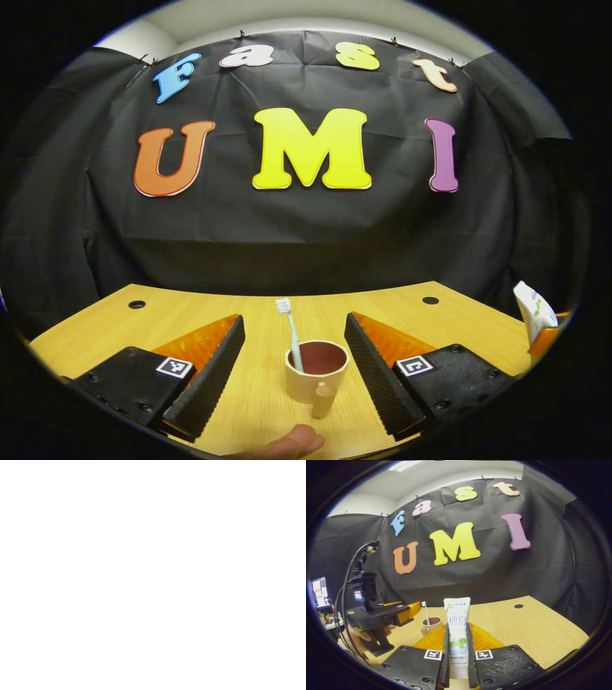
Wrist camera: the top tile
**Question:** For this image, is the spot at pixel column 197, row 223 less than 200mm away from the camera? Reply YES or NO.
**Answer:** NO

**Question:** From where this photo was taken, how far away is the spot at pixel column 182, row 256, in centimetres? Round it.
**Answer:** 51cm

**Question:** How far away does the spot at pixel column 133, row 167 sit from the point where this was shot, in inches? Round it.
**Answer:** 18in

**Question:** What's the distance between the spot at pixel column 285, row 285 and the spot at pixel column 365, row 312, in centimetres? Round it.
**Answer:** 24cm

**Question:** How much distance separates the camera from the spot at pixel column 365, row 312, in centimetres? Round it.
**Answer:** 45cm

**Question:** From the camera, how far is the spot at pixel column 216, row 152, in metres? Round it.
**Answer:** 0.52m

